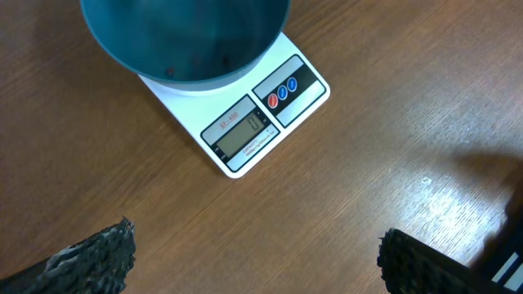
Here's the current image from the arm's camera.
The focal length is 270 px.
From the fingertips, the distance to the white scale @ <239, 119> comes to 20.1 cm.
